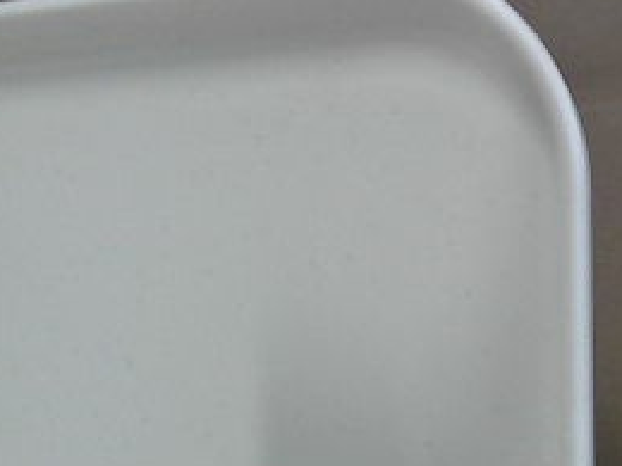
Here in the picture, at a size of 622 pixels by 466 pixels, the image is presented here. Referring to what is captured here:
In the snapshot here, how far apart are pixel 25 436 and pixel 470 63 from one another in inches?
4.60

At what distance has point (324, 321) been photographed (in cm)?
21.2

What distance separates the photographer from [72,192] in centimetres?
23.3

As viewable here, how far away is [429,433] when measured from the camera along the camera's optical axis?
0.204 m

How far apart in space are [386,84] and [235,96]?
3.0 centimetres

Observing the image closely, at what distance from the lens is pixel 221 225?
0.220 metres

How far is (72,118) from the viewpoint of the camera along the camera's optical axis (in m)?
0.235

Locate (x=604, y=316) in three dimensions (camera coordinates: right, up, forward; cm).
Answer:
(7.7, -2.2, 28.5)

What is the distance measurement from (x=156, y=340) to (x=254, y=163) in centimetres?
4.0

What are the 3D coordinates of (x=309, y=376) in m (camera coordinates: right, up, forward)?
(0.000, -0.027, 0.212)

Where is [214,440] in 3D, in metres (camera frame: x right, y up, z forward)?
(-0.018, -0.040, 0.218)

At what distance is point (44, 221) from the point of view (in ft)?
0.774

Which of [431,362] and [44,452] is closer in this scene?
[431,362]

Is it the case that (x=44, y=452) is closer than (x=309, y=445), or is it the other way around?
(x=309, y=445)

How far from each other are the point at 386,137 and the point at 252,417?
5.9 cm

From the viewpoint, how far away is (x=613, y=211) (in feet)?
0.933

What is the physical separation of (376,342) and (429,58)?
2.22 inches

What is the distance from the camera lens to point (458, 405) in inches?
8.01

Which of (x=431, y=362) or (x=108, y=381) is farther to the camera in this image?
(x=108, y=381)

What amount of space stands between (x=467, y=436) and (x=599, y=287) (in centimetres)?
9.9

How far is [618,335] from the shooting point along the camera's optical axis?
0.283 m
